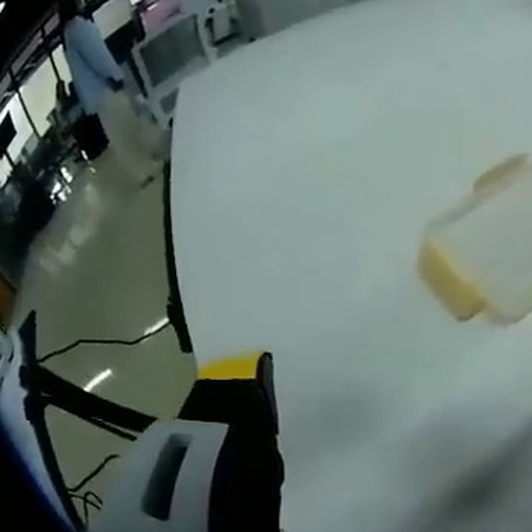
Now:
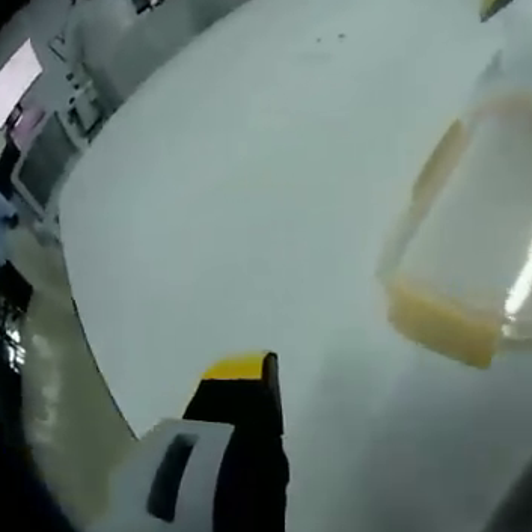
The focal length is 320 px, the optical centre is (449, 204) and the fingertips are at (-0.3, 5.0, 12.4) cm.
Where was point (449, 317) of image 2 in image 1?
[453, 273]
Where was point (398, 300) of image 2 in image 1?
[426, 252]
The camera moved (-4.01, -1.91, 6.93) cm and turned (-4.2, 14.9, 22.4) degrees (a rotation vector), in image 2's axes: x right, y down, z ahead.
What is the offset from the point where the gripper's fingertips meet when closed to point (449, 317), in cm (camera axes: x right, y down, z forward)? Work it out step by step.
Same point in image 1: (453, 273)
Lens distortion: small
Corrected for the turn = (453, 273) rotated by (4.2, -14.9, -22.4) degrees = (393, 260)
Shift in y = 260 - 317 = -57 px
Pixels from centre = 260 - 204 = 56 px
Depth = (focal length * move down - pixels from centre * move ahead) / shift = (320 * (-1.91) - 56 * 6.93) / (-57) = (-611.2 - 388.08) / (-57) = -999.28 / (-57) = 17.5 cm
Right of the camera: about 0.0 cm
Down from the camera: about 6.5 cm
Offset = (right, down, depth) - fingertips = (0.0, 6.5, 17.5) - (-0.3, 5.0, 12.4) = (0.3, 1.5, 5.1) cm
Between the fingers? no
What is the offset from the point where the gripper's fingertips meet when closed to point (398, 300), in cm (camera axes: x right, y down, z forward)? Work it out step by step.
Same point in image 1: (426, 252)
Lens distortion: small
Corrected for the turn = (426, 252) rotated by (4.2, -14.9, -22.4) degrees = (358, 252)
Shift in y = 252 - 300 = -48 px
Pixels from centre = 252 - 204 = 48 px
Depth = (focal length * move down - pixels from centre * move ahead) / shift = (320 * (-1.91) - 48 * 6.93) / (-48) = (-611.2 - 332.64) / (-48) = -943.84 / (-48) = 19.7 cm
Right of the camera: about -3.2 cm
Down from the camera: about 6.2 cm
Offset = (right, down, depth) - fingertips = (-3.2, 6.2, 19.7) - (-0.3, 5.0, 12.4) = (-2.9, 1.2, 7.3) cm
Between the fingers? no
